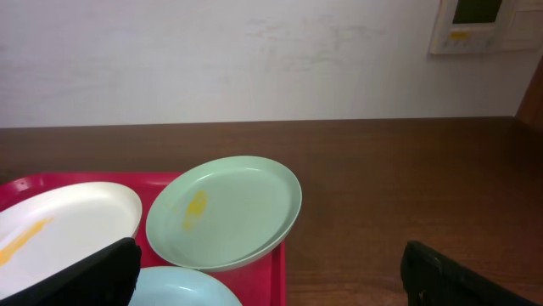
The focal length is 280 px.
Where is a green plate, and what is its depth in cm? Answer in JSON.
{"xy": [223, 212], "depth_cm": 34.8}
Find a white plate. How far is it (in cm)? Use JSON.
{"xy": [64, 223], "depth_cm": 34.6}
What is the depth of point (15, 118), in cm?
62.4
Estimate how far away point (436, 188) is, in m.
0.400
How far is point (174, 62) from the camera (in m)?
0.569
